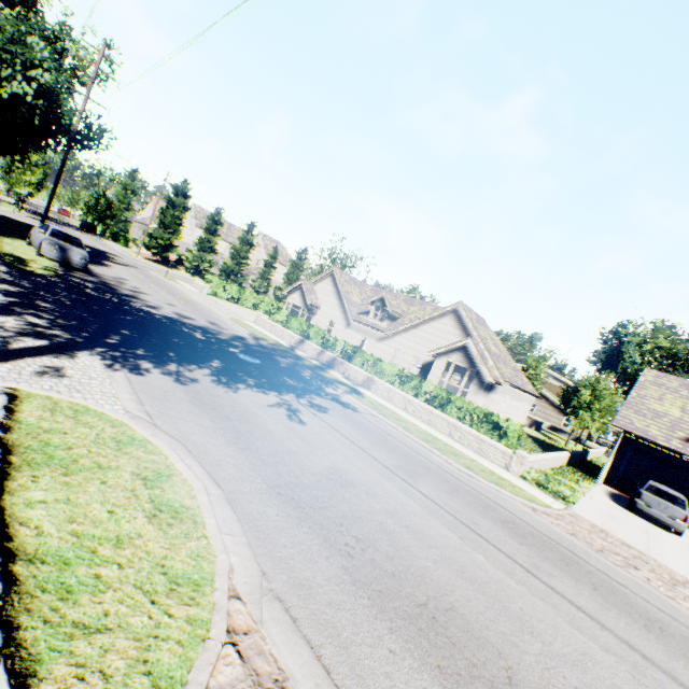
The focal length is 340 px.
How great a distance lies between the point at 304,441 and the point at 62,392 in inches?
185

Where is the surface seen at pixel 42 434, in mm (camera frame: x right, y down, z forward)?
(-3982, 1185, 4543)

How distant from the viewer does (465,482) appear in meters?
10.1

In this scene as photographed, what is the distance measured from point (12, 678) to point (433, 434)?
13.5 meters

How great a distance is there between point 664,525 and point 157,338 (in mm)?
21781

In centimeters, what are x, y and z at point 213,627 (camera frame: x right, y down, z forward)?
(-115, 248, 303)

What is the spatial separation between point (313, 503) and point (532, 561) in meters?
4.78

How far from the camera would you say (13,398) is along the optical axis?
16.5 ft

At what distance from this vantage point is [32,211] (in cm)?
4941

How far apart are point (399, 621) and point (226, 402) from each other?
19.8 ft

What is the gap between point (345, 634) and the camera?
11.8ft

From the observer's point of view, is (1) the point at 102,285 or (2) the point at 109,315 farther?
(1) the point at 102,285

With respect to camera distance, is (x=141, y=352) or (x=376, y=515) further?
(x=141, y=352)

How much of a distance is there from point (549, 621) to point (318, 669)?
4176 mm

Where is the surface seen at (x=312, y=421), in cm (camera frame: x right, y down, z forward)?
(-91, 220, 983)

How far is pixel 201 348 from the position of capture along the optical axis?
12805 mm

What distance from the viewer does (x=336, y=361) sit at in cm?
2042

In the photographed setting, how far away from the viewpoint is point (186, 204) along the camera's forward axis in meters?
47.7

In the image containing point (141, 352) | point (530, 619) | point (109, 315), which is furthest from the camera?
point (109, 315)

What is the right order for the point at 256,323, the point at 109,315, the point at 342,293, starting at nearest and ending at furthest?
the point at 109,315 → the point at 256,323 → the point at 342,293

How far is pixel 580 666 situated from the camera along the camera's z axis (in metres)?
4.57

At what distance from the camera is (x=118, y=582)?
10.1 ft

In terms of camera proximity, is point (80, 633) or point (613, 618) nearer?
point (80, 633)
